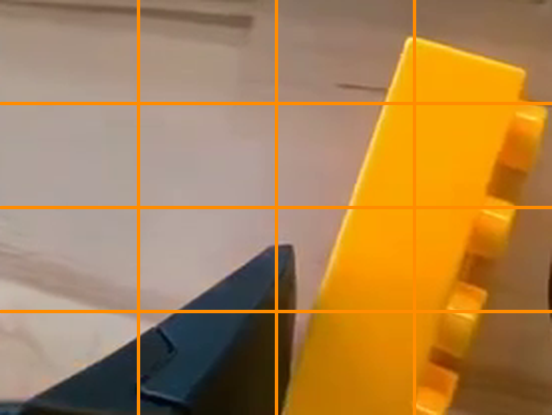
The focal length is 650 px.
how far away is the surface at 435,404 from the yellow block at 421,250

2.4 centimeters.

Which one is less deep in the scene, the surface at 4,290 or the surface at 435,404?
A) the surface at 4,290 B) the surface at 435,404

B

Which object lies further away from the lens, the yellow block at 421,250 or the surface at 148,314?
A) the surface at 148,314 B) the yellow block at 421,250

A

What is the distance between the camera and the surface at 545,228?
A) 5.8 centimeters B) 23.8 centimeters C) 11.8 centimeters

C

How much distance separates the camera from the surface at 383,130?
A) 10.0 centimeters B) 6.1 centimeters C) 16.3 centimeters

A

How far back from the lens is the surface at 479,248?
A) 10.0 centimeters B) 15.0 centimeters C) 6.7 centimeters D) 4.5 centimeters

A

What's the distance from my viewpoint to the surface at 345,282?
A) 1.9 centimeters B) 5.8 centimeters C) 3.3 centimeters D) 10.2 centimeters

D

